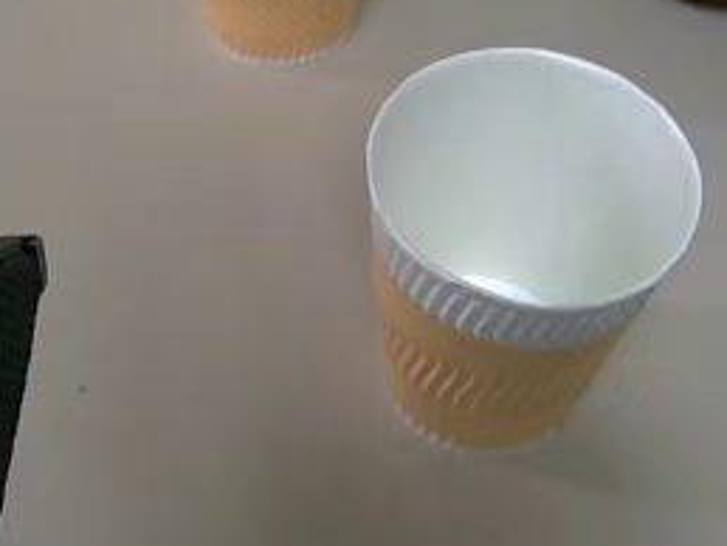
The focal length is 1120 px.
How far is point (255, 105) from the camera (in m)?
0.370
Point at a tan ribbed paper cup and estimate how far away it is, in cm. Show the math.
Location: (533, 184)
Endpoints: (528, 50), (547, 433)
Size in pixels = sqrt((547 - 528)**2 + (433 - 50)**2) = 383 px
Actual size ~ 9.1 cm
Distance = focal length * actual size / size in pixels = 1120 * 9.1 / 383 = 26.6 cm
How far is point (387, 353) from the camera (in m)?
0.267
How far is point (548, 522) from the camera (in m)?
0.283
